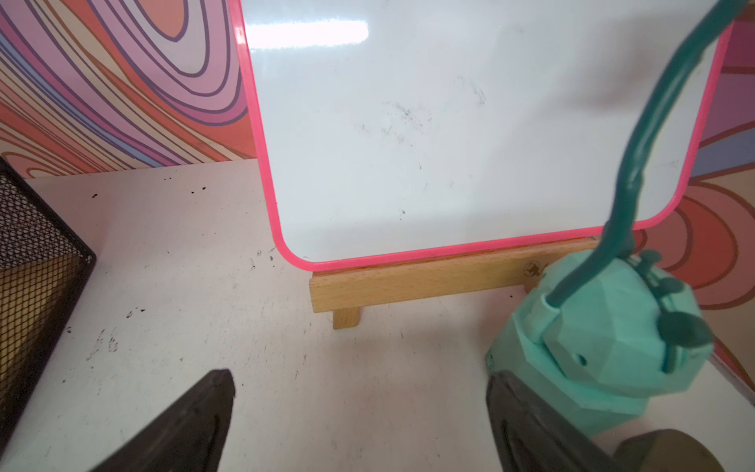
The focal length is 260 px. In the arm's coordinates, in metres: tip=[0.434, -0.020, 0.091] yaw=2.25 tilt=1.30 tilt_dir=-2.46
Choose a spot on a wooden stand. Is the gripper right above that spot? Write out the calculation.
Wooden stand: pixel (429, 277)
Going straight down, the gripper lands at: (367, 446)
Offset right in the image ≈ 0.039 m
Offset up in the image ≈ 0.074 m
Image right, in the arm's axes = (cos(yaw), sin(yaw)) = (cos(2.25), sin(2.25)) = (-0.628, 0.778)
Image up, in the arm's axes = (-sin(yaw), cos(yaw)) = (-0.778, -0.628)
Move = offset right × image right + offset up × image up = 0.039 × (-0.628, 0.778) + 0.074 × (-0.778, -0.628) = (-0.082, -0.016) m
New position = tip + move = (0.434, -0.020) + (-0.082, -0.016) = (0.352, -0.036) m
Distance to move = √((-0.082)² + (-0.016)²) = 0.084 m
Lined up (within 0.02 m)? 0.084 ≥ 0.02, so no
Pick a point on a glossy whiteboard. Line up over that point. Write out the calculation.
Glossy whiteboard: pixel (449, 122)
Going straight down, the gripper lands at: (367, 446)
Offset right in the image ≈ 0.050 m
Offset up in the image ≈ 0.128 m
Image right, in the arm's axes = (cos(yaw), sin(yaw)) = (cos(2.25), sin(2.25)) = (-0.628, 0.778)
Image up, in the arm's axes = (-sin(yaw), cos(yaw)) = (-0.778, -0.628)
Move = offset right × image right + offset up × image up = 0.050 × (-0.628, 0.778) + 0.128 × (-0.778, -0.628) = (-0.131, -0.041) m
New position = tip + move = (0.434, -0.020) + (-0.131, -0.041) = (0.303, -0.061) m
Distance to move = √((-0.131)² + (-0.041)²) = 0.137 m
Already lined up (within 0.02 m)? 0.137 ≥ 0.02, so no
